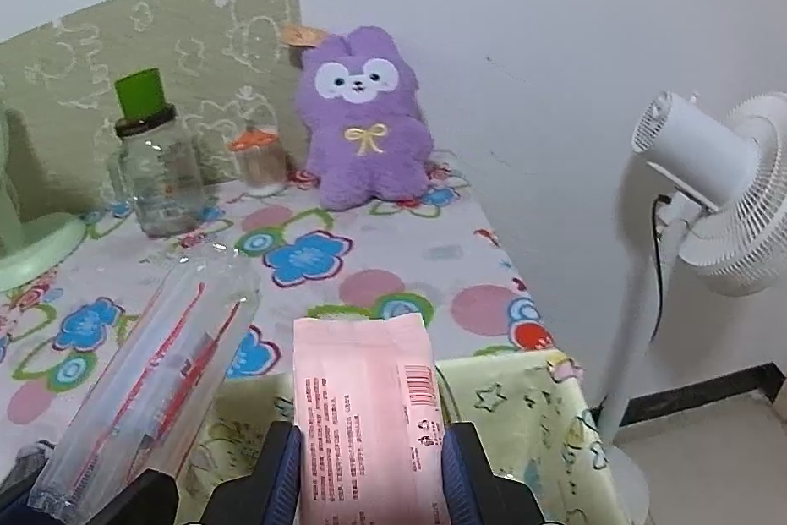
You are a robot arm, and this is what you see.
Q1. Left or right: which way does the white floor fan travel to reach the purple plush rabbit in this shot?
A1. Left.

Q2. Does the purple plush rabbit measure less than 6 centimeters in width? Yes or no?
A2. No.

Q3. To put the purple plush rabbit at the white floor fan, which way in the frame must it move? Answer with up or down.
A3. Down.

